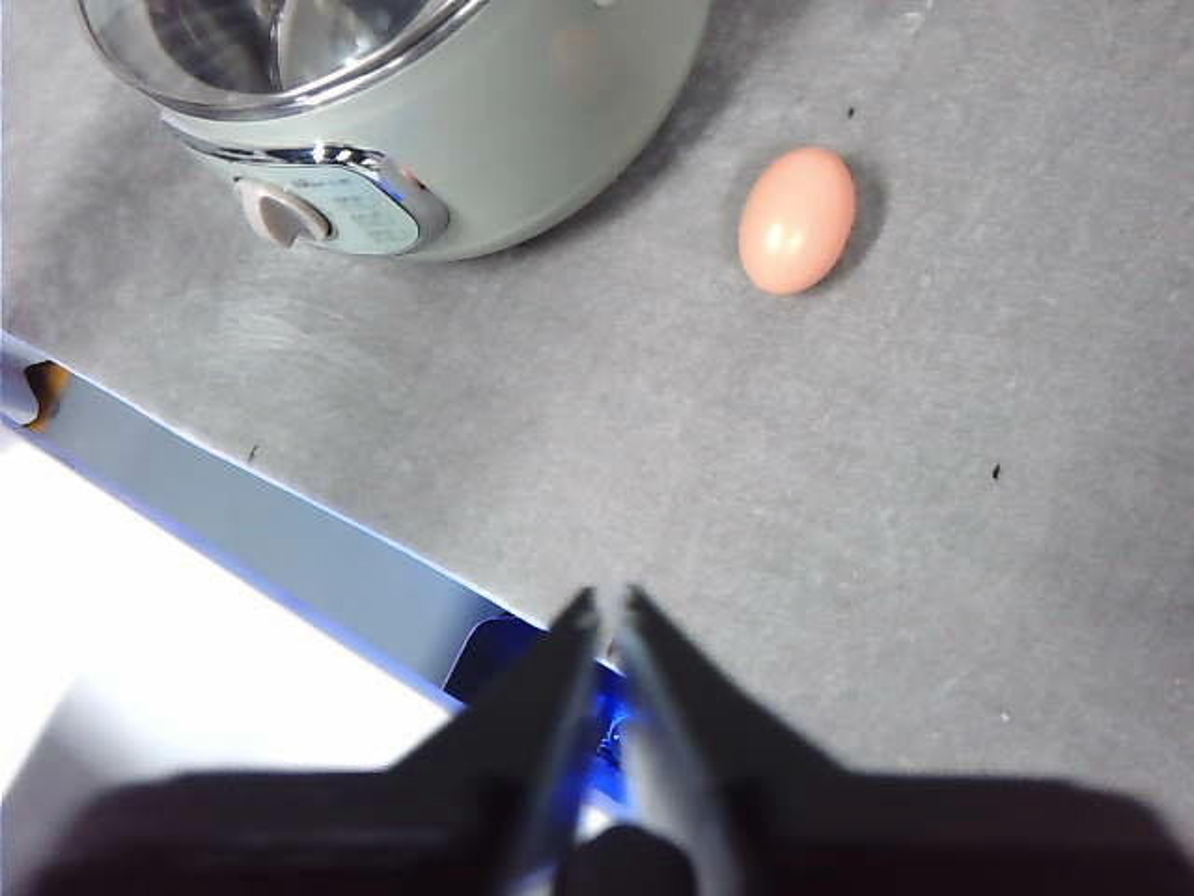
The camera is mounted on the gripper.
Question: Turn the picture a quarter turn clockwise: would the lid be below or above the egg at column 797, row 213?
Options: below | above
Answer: above

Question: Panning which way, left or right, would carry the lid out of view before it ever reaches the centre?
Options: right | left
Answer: right

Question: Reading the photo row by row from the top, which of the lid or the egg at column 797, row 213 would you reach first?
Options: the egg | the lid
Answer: the lid

